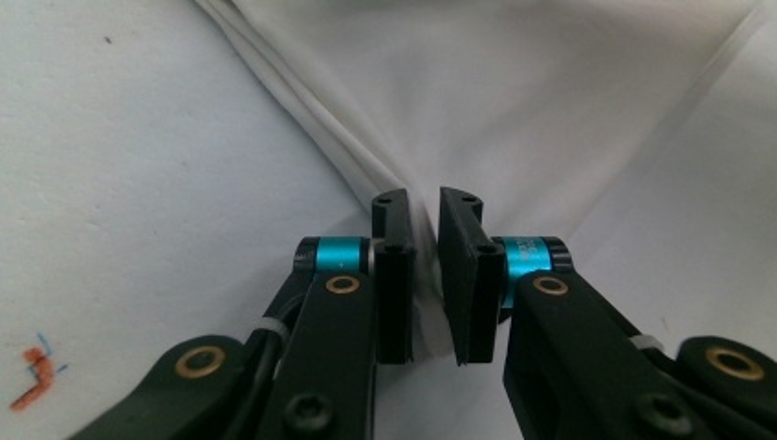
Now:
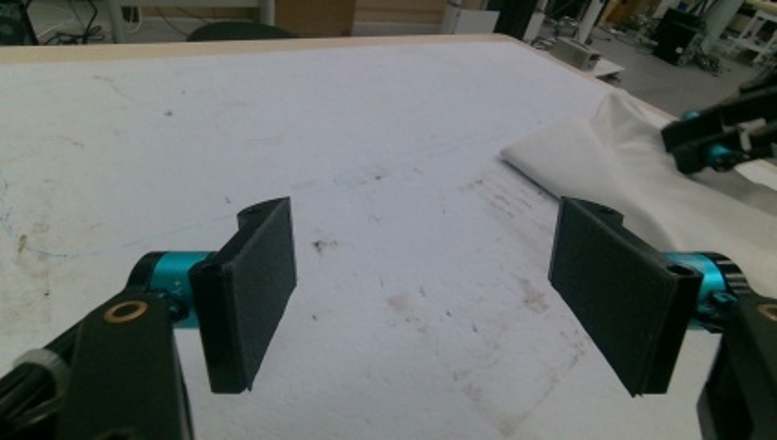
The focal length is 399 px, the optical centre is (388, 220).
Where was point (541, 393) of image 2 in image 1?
[435, 138]
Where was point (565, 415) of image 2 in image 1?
[461, 161]
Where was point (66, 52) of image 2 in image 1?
out of view
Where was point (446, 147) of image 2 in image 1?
out of view
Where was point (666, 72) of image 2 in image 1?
out of view
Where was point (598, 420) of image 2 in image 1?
[500, 166]
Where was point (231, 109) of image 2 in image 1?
out of view
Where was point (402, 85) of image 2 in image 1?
out of view
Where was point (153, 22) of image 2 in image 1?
out of view
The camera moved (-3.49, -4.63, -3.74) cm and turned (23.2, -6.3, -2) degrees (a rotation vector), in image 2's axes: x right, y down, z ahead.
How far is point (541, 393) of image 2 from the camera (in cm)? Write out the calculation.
Match in image 1: (435, 138)
Lens distortion: small
Corrected for the turn = (435, 138) rotated by (-23.2, 6.3, 2) degrees = (481, 304)
Shift in y = 304 - 393 = -89 px
Pixels from centre = 304 - 220 = 84 px
Depth = (focal length · move down - pixels from centre · move ahead) / shift = (399 · (-4.63) - 84 · (-3.74)) / (-89) = (-1847.37 - (-314.16)) / (-89) = -1533.21 / (-89) = 17.2 cm
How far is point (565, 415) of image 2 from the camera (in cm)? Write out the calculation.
Match in image 1: (461, 161)
Lens distortion: small
Corrected for the turn = (461, 161) rotated by (-23.2, 6.3, 2) degrees = (510, 330)
Shift in y = 330 - 415 = -85 px
Pixels from centre = 330 - 220 = 110 px
Depth = (focal length · move down - pixels from centre · move ahead) / shift = (399 · (-4.63) - 110 · (-3.74)) / (-85) = (-1847.37 - (-411.4)) / (-85) = -1435.97 / (-85) = 16.9 cm
